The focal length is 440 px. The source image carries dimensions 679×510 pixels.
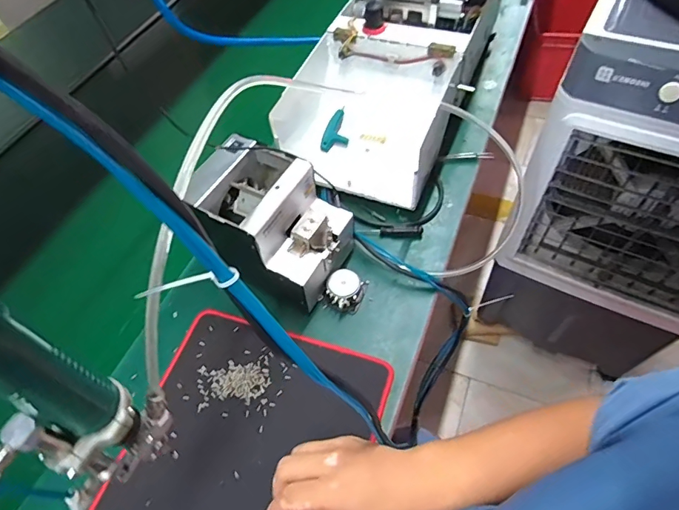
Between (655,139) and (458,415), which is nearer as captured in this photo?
(655,139)

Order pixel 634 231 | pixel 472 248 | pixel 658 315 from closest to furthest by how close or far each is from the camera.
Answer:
pixel 634 231, pixel 658 315, pixel 472 248

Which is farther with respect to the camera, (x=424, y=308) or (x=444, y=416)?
(x=444, y=416)

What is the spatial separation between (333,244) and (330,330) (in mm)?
112

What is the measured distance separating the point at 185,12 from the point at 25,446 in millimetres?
1820

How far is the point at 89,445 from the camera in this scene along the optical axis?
0.253 m

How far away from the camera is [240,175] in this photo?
55.8cm

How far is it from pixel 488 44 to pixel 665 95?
0.357 m

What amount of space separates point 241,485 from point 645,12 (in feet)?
2.797

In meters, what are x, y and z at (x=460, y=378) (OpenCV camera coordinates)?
(0.331, 0.337, 1.218)

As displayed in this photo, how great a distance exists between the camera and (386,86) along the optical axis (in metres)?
0.707

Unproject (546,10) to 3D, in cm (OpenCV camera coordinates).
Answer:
(82.7, -98.2, 180.4)

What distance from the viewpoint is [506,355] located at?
123.7cm

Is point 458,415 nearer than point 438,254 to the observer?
No

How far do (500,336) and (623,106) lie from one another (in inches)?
29.86

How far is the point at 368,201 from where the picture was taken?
2.181 ft

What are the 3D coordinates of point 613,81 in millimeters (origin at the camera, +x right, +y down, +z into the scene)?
(386, -244, 639)

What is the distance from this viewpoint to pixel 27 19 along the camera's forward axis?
1786mm

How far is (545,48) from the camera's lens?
1.637m

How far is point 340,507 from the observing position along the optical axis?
0.372m

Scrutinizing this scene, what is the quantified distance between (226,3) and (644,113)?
1.578 meters

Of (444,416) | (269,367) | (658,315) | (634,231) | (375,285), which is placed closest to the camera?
(269,367)

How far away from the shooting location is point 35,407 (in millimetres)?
219
